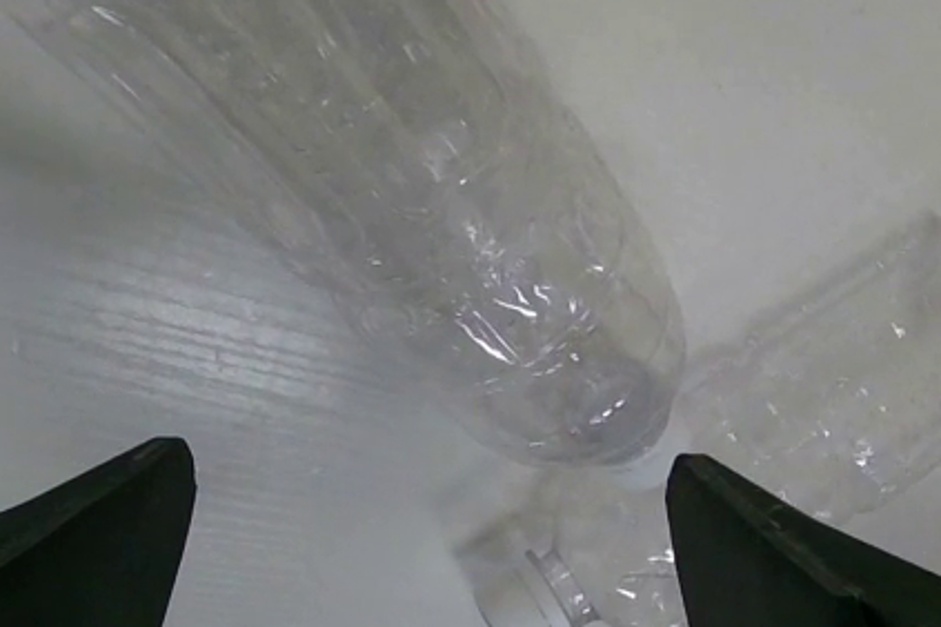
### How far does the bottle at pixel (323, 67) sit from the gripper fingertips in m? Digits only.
0.090

